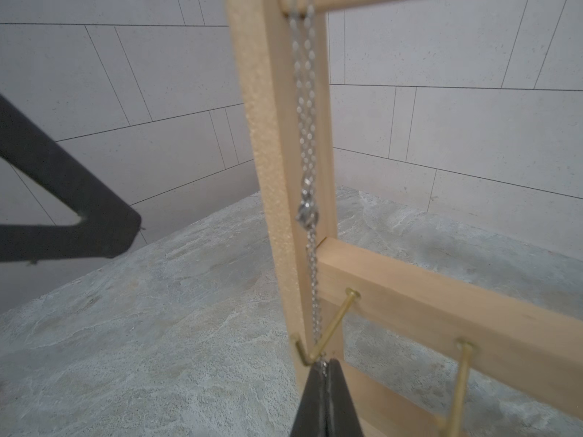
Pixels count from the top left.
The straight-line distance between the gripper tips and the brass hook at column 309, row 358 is 15 millimeters.
